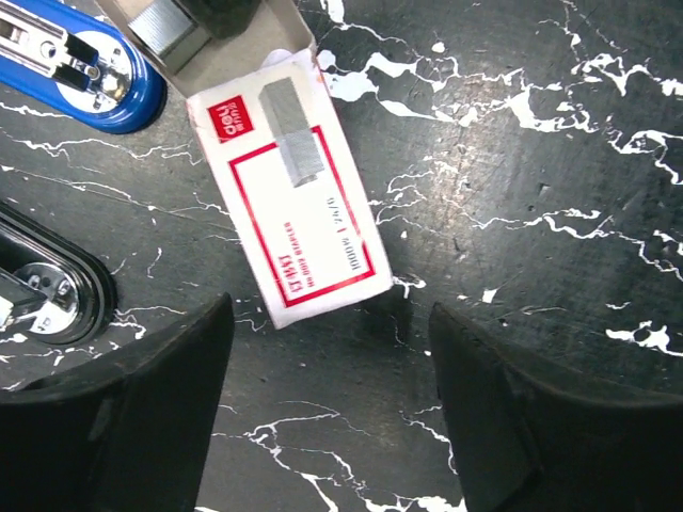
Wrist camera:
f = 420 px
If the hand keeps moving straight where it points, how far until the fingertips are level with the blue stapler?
Roughly 50 millimetres
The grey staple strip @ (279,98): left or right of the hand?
Left
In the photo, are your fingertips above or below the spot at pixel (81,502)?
Above
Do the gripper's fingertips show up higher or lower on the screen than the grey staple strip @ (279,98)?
Lower
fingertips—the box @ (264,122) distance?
Roughly 69 millimetres
